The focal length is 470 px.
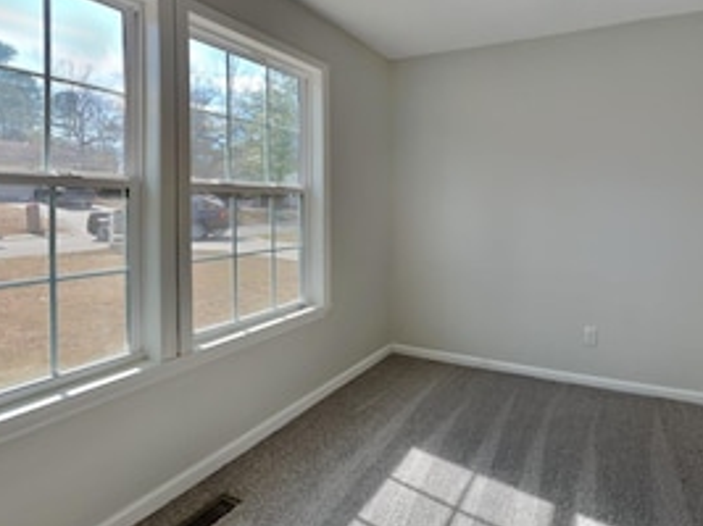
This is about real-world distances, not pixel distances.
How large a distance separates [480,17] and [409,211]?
4.77 ft

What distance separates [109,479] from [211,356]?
510mm

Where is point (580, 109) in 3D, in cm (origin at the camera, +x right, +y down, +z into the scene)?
(149, -99, 257)

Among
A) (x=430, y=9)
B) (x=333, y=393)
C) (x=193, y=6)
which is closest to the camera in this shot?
(x=193, y=6)

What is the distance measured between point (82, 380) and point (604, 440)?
2.21 meters

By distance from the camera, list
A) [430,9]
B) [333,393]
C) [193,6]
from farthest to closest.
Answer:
[333,393] → [430,9] → [193,6]

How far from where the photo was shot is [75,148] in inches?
75.6

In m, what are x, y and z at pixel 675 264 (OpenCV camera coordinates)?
(1.95, 0.00, 2.36)

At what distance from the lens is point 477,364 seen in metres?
3.22

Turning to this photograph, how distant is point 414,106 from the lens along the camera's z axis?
3285mm

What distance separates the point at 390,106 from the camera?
3.39 meters

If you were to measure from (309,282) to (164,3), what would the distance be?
1.62 m

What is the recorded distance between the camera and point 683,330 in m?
2.38

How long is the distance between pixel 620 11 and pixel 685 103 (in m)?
0.66

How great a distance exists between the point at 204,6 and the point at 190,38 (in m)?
0.15

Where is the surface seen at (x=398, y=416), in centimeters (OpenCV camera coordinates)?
(34, 80, 268)

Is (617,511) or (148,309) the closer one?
(617,511)

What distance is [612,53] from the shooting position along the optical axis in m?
2.40

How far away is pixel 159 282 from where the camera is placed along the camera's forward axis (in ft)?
6.88

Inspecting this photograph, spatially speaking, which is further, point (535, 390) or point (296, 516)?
point (535, 390)

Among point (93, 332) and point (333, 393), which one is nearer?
point (93, 332)

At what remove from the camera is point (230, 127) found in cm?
243

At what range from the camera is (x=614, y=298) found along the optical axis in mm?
2608
